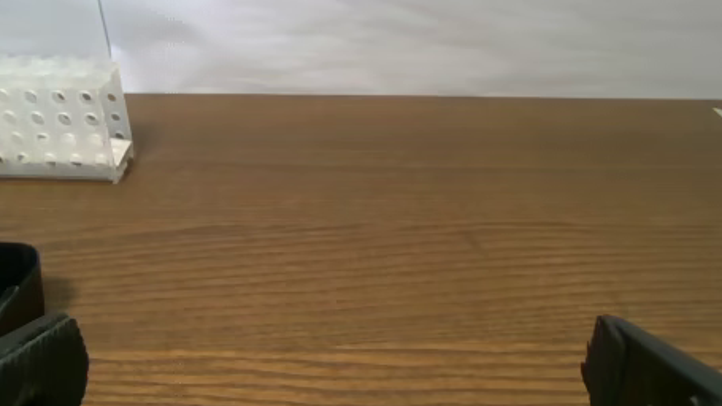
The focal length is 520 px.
I need to know which is nearer the camera, the spot at (557, 2) or the spot at (302, 202).
Answer: the spot at (302, 202)
Taking the spot at (286, 192) as the reference, how far behind it is the spot at (97, 48) in depth? Use m.
Answer: ~0.117m
What is the depth separation between the spot at (238, 333) and the spot at (13, 211), the farther of the two? Use m.
Answer: ~0.085m
How far apart are the spot at (13, 211) and the spot at (557, 2) in real space, point to point? Use m.
Answer: ~0.584m
What's the depth of the spot at (69, 398) in this frame? Use m.
Answer: ~0.092m
need distance the spot at (238, 333) to the spot at (302, 202)
Use m.
Answer: ~0.146m
